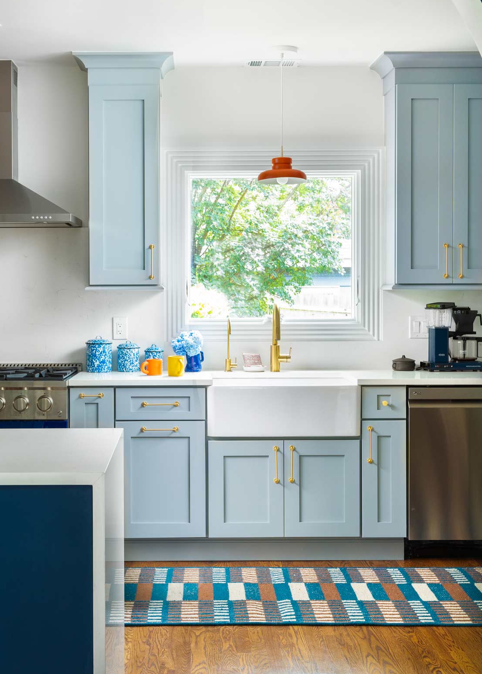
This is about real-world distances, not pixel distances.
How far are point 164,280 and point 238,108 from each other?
107 centimetres

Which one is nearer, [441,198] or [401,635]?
[401,635]

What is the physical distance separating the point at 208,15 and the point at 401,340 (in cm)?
208

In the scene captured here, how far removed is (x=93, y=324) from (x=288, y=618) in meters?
1.97

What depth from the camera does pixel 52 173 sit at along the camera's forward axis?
423 cm

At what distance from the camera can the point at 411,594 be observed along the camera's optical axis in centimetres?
347

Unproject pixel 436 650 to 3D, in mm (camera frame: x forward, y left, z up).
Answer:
(2902, -737, -1190)

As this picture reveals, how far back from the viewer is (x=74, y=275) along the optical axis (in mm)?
4263

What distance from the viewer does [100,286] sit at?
13.1 ft

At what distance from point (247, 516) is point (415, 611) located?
940 mm

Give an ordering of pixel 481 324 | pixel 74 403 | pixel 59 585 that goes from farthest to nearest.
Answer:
pixel 481 324, pixel 74 403, pixel 59 585

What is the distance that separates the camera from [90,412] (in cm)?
373

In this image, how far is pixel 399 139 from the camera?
13.4 feet

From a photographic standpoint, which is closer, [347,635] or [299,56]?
[347,635]

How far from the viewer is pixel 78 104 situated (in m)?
4.21

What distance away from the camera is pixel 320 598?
11.1ft

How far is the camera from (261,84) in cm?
435

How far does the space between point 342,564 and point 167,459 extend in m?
1.05

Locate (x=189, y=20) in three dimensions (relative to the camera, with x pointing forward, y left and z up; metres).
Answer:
(3.54, 0.24, 1.48)

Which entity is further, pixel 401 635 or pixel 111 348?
pixel 111 348

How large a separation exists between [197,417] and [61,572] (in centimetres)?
204

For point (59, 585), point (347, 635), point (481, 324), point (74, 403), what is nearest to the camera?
point (59, 585)

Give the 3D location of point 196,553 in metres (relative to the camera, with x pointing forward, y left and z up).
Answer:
(3.90, 0.23, -1.12)
